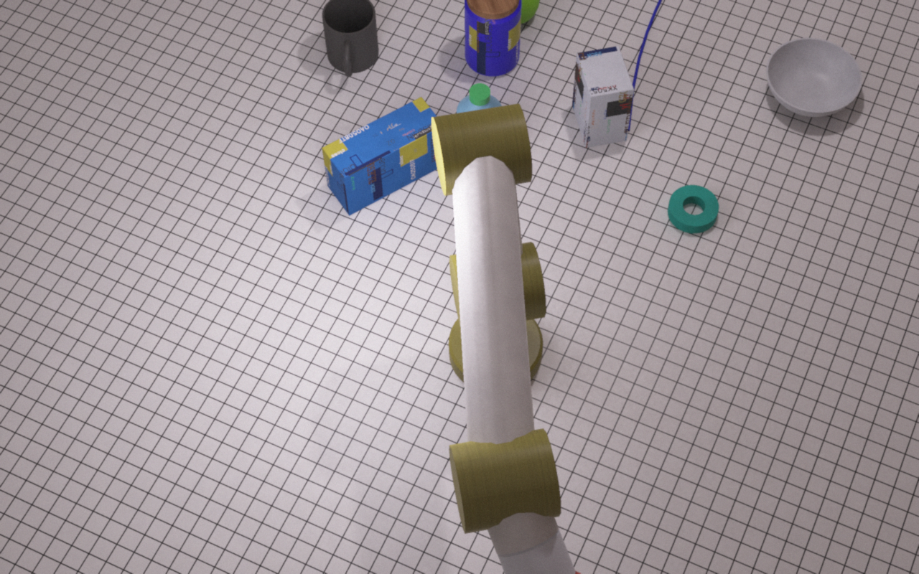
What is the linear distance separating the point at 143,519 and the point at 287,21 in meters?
0.837

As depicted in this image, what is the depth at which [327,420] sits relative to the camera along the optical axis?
1.964m

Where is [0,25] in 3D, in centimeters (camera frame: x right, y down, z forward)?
(-71.8, -40.9, 231.7)

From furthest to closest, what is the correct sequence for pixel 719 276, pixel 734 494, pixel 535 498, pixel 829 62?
pixel 829 62 → pixel 719 276 → pixel 734 494 → pixel 535 498

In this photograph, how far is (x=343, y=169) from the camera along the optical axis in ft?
6.734

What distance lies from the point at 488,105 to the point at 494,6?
16.5 centimetres

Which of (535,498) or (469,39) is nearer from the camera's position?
(535,498)

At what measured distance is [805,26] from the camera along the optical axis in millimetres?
2301

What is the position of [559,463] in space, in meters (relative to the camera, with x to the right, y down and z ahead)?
(0.130, 0.230, 1.929)

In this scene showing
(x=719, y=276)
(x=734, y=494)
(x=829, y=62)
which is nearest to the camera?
(x=734, y=494)

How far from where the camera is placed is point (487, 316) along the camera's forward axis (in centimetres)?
165.2

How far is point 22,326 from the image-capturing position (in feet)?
6.698

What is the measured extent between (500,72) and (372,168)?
30.0 cm

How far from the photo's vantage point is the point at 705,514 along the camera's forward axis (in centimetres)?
189.2

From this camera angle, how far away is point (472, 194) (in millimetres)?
1719

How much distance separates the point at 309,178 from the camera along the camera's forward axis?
2163 millimetres

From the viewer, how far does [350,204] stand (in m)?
2.107

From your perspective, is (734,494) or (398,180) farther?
(398,180)

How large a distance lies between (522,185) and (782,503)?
59.2 cm

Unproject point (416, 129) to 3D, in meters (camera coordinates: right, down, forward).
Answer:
(-0.061, -0.222, 2.086)

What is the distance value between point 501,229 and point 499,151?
3.90 inches

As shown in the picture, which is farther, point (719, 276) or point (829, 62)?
point (829, 62)

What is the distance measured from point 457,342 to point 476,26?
49.0 centimetres
